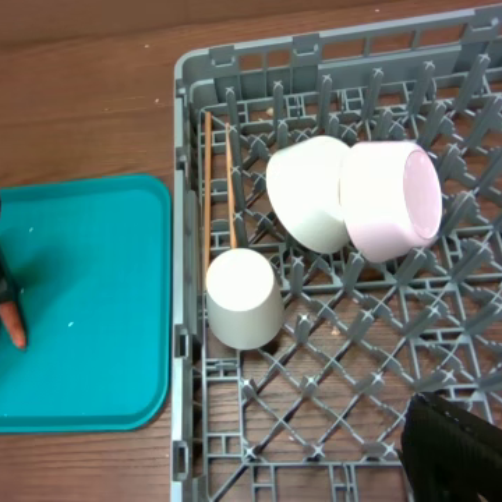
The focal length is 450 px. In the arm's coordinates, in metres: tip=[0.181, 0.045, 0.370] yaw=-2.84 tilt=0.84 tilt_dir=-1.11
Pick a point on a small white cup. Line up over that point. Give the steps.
Small white cup: pixel (244, 306)
Where the gripper would land: (254, 435)
Gap right in the picture: about 0.001 m
Gap up in the picture: about 0.096 m
Picture right, in the arm's axes = (cos(yaw), sin(yaw)) = (cos(-2.84), sin(-2.84)) = (-0.955, -0.297)
Picture up, in the arm's axes = (-sin(yaw), cos(yaw)) = (0.297, -0.955)
Move = gap right * picture right + gap up * picture up = 0.001 * (-0.955, -0.297) + 0.096 * (0.297, -0.955) = (0.028, -0.092) m
Target = tip + move = (0.181, 0.045) + (0.028, -0.092) = (0.209, -0.047) m
Length of the move = sqrt(0.028^2 + (-0.092)^2) = 0.096 m
Lined up already (within 0.02 m)? 0.096 >= 0.02, so no
